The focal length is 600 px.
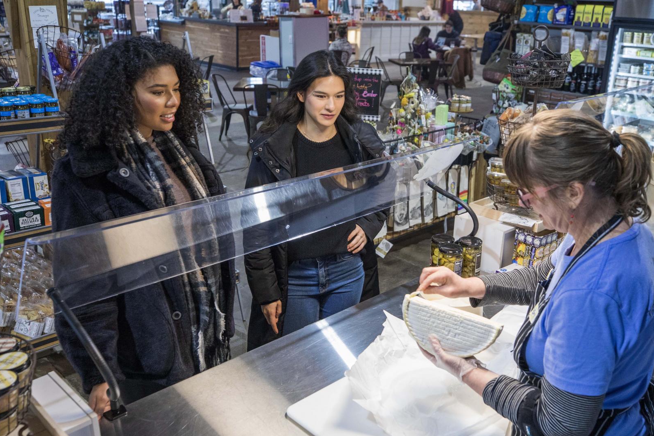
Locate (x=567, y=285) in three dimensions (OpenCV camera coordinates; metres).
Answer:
(0.45, 0.13, 1.12)

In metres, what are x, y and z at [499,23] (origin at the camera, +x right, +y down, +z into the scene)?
(2.77, -3.12, 9.68)

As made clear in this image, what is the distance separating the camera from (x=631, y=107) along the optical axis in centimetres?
338

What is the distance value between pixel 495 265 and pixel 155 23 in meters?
15.6

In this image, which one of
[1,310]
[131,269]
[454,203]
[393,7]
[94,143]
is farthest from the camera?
[393,7]

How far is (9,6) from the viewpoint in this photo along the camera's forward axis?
418cm

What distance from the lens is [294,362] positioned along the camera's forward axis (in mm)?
1774

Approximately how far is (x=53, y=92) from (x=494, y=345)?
339 centimetres

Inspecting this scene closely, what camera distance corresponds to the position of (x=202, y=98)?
7.17 ft

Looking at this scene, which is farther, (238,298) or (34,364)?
(238,298)

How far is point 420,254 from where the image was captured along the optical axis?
5.06m

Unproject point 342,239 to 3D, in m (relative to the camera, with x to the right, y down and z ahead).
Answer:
(0.06, 0.09, 2.40)

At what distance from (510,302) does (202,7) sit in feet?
64.6

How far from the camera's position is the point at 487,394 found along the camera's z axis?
127 centimetres

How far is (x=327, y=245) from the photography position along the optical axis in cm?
237

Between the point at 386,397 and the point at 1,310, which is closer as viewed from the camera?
the point at 386,397

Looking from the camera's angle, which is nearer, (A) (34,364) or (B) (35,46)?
(A) (34,364)

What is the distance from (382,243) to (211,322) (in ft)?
4.03

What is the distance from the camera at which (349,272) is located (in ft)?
8.10

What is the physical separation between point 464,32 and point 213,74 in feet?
48.1

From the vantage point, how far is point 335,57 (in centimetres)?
252

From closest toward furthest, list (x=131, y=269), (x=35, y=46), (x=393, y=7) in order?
(x=131, y=269) < (x=35, y=46) < (x=393, y=7)

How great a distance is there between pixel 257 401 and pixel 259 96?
6118 mm
